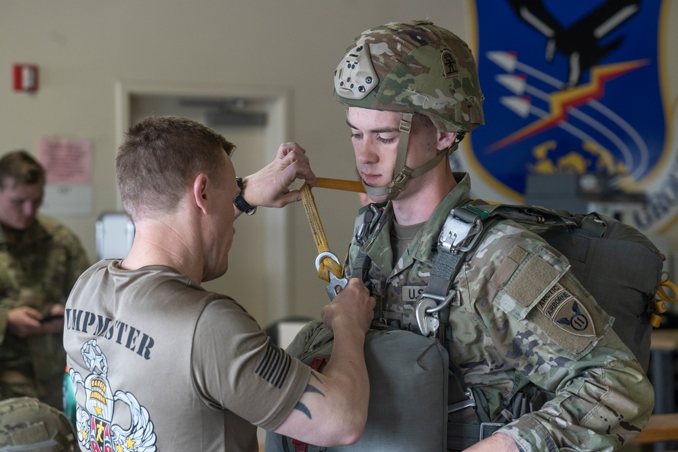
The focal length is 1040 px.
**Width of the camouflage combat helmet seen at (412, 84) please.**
25 centimetres

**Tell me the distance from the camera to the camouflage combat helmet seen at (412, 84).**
178 centimetres

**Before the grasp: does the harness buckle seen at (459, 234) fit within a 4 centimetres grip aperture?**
no

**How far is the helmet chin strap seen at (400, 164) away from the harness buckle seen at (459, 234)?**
17 centimetres

